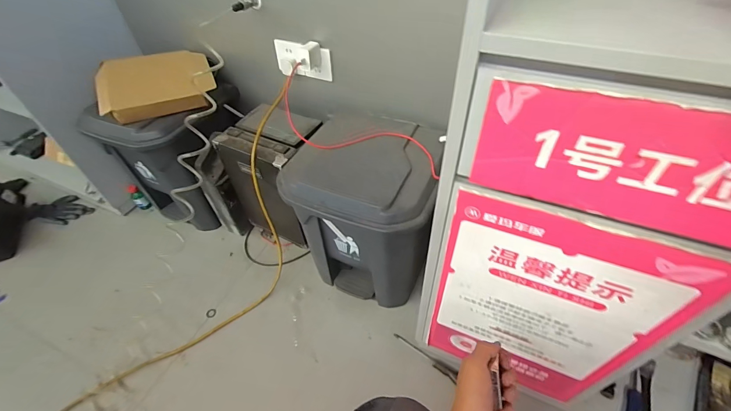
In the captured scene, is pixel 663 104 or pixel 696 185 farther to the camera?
pixel 696 185

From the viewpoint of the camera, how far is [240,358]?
3.126ft

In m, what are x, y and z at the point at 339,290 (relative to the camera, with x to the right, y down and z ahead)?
(-0.083, 0.265, 1.063)

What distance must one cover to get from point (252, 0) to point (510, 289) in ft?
2.988

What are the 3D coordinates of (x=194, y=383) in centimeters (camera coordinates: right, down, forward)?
(-46.2, 47.9, 91.4)

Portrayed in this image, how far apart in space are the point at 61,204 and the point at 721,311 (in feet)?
6.352

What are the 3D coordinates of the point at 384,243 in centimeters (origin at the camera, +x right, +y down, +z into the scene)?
(4.7, 9.0, 81.4)

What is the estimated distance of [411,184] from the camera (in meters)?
0.736

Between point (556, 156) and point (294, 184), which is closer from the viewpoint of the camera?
point (556, 156)

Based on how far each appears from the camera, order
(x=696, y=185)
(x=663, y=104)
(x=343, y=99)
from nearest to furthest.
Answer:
(x=663, y=104) < (x=696, y=185) < (x=343, y=99)

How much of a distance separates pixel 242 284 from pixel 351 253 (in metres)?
0.437

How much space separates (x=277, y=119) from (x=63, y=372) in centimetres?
105.1

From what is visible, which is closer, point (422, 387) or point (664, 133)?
point (664, 133)

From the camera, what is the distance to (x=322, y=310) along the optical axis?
1034 millimetres

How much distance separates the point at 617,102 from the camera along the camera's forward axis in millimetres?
302

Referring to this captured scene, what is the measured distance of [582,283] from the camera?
477 mm

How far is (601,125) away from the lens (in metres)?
0.322

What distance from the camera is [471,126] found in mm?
393

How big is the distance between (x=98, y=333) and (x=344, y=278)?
0.782 meters

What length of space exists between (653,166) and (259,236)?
114.4cm

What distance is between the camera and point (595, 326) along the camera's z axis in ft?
1.744

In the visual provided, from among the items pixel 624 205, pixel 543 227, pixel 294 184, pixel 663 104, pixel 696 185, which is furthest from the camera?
pixel 294 184

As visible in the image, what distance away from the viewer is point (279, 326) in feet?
3.315
